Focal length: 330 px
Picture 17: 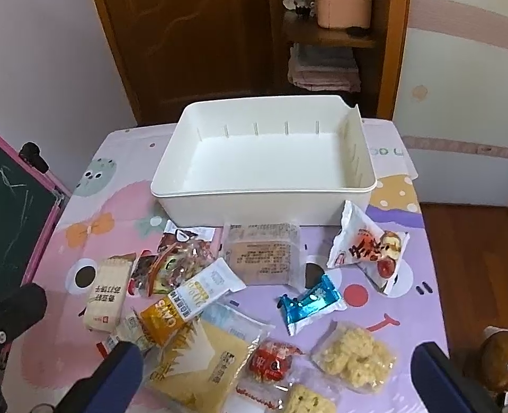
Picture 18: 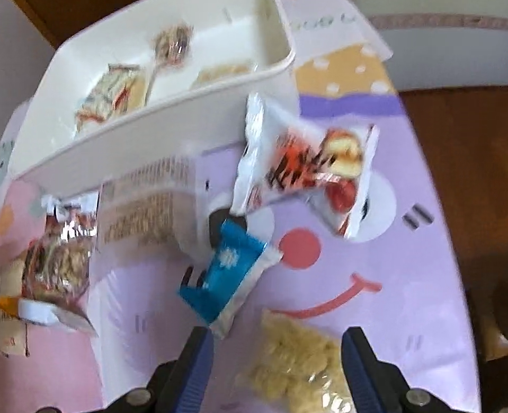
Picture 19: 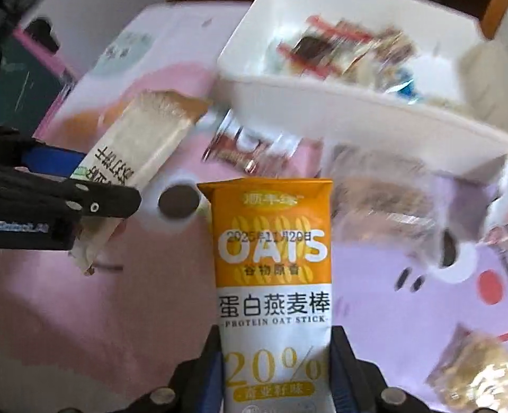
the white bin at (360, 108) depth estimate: 9.8 in
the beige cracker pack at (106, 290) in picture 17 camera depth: 17.0 in
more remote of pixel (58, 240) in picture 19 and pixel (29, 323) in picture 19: pixel (29, 323) in picture 19
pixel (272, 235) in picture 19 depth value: 4.3 in
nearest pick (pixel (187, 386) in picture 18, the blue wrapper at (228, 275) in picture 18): pixel (187, 386) in picture 18
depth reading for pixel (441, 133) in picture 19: 9.6 in
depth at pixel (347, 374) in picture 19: 3.3 in
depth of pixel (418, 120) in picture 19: 9.4 in
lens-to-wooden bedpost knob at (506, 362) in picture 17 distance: 14.4 in
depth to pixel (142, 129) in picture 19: 7.7 in
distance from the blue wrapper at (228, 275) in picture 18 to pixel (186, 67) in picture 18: 11.3 in
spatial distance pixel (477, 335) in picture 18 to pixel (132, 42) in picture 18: 25.9 in
